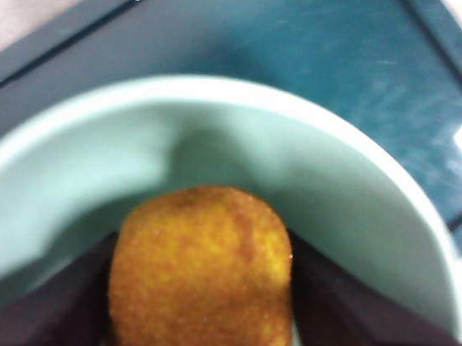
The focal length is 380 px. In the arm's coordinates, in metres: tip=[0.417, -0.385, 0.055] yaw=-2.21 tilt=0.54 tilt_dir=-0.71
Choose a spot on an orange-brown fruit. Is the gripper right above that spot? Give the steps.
Orange-brown fruit: at (199, 258)
Going straight down, the gripper lands at: (204, 241)
Gap right in the picture ≈ -0.003 m
Gap up in the picture ≈ -0.001 m
Picture right, in the arm's axes = (cos(yaw), sin(yaw)) = (cos(-2.21), sin(-2.21)) = (-0.597, -0.803)
Picture up, in the arm's axes = (-sin(yaw), cos(yaw)) = (0.803, -0.597)
Move = gap right × picture right + gap up × picture up = -0.003 × (-0.597, -0.803) + (-0.001) × (0.803, -0.597) = (0.001, 0.003) m
Goal = tip + move = (0.417, -0.385) + (0.001, 0.003) = (0.418, -0.382) m
Distance to move = √(0.001² + 0.003²) = 0.003 m
Lined up (within 0.02 m)? 0.003 < 0.02, so yes
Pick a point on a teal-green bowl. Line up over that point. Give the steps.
Teal-green bowl: at (28, 158)
Going straight down, the gripper lands at: (204, 241)
Gap right in the picture ≈ -0.047 m
Gap up in the picture ≈ 0.023 m
Picture right, in the arm's axes = (cos(yaw), sin(yaw)) = (cos(-2.21), sin(-2.21)) = (-0.597, -0.803)
Picture up, in the arm's axes = (-sin(yaw), cos(yaw)) = (0.803, -0.597)
Move = gap right × picture right + gap up × picture up = -0.047 × (-0.597, -0.803) + 0.023 × (0.803, -0.597) = (0.047, 0.024) m
Goal = tip + move = (0.417, -0.385) + (0.047, 0.024) = (0.464, -0.361) m
Distance to move = √(0.047² + 0.024²) = 0.053 m
Already lined up (within 0.02 m)? 0.053 ≥ 0.02, so no
